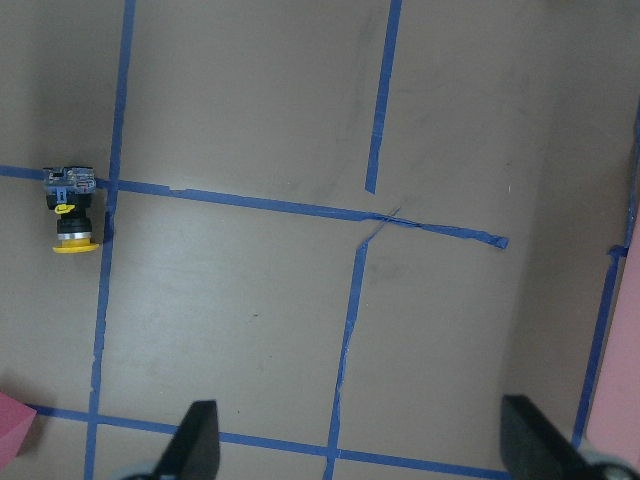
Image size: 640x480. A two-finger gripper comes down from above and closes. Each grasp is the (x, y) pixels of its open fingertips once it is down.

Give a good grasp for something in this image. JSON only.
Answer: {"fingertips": [[51, 212], [105, 207]]}

